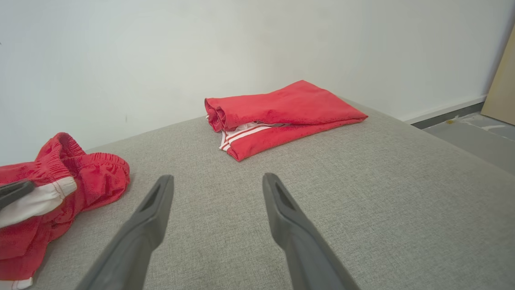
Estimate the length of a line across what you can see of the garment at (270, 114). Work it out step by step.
Physical size ~ 20.4 cm
Opposite edges: (216, 132), (332, 94)
Size in pixels = sqrt((332 - 216)**2 + (132 - 94)**2) = 122 px
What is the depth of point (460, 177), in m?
0.216
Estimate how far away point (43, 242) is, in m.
0.223
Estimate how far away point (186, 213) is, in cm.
23.8
